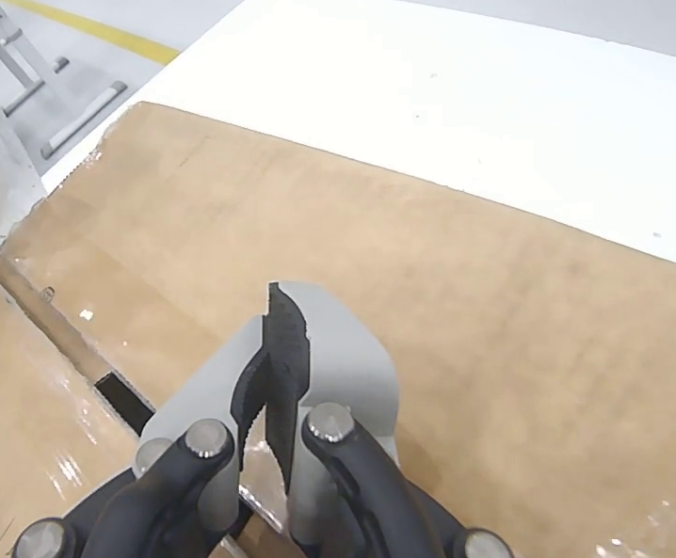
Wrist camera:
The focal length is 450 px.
<question>Could you work out the distance between the surface at column 614, row 26 and the surface at column 670, row 81?</question>
<answer>Close to 123.2 centimeters.</answer>
<question>Estimate depth: the surface at column 269, row 140.</question>
<answer>The camera is 19.5 centimeters from the surface at column 269, row 140.</answer>
<question>How far is the surface at column 614, row 26 from where the picture was taken?</question>
<answer>Its depth is about 135.4 centimeters.</answer>
